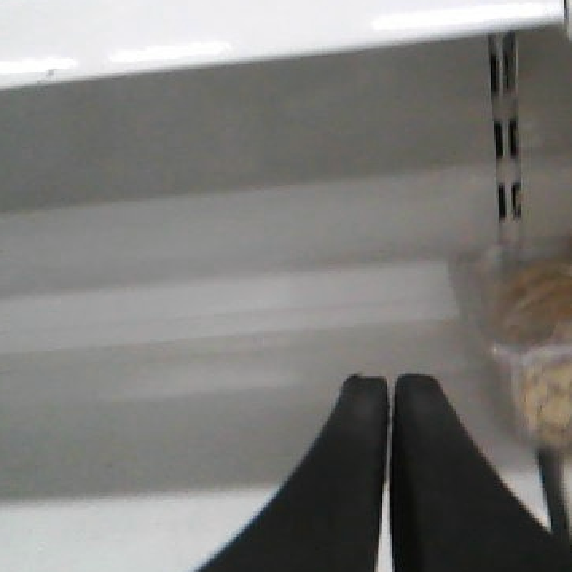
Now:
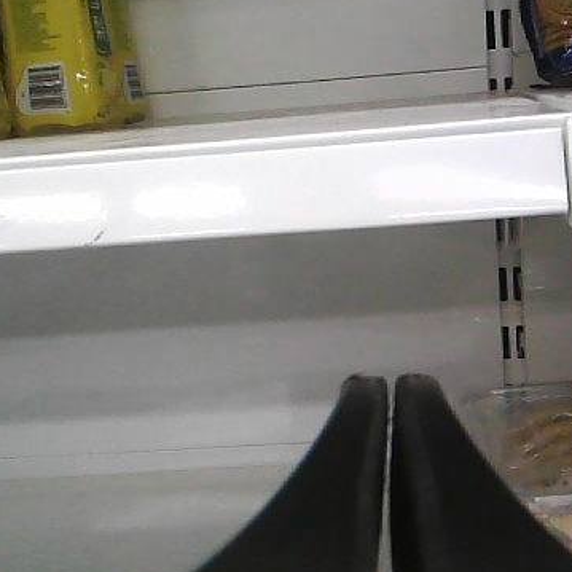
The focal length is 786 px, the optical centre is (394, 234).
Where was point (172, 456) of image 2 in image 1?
[169, 326]
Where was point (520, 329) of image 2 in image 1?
[516, 188]
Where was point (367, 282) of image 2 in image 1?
[356, 145]
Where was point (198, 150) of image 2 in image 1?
out of view
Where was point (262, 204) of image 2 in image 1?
[228, 31]
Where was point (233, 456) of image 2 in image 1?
[230, 324]
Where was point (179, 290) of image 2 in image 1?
[162, 159]
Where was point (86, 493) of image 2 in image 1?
[86, 363]
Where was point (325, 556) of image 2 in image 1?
on the gripper
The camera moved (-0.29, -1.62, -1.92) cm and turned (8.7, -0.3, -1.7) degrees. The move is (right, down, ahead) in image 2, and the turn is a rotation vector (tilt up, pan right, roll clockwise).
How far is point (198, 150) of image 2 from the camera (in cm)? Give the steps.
Same point in image 1: out of view, so can't triangulate
Estimated depth ≈ 27.5 cm
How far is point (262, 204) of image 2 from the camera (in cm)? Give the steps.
Same point in image 1: (228, 31)
Lens distortion: small
Corrected for the turn = (228, 31) rotated by (-8.7, 0.3, 1.7) degrees = (241, 150)
Parallax in y = 150 - 204 = -54 px
Pixels from centre = 150 - 234 = -84 px
Depth = (focal length × move down - pixels from centre × move ahead) / parallax = (786 × (-1.62) - (-84) × (-1.92)) / (-54) = (-1273.32 - 161.28) / (-54) = -1434.6 / (-54) = 26.6 cm
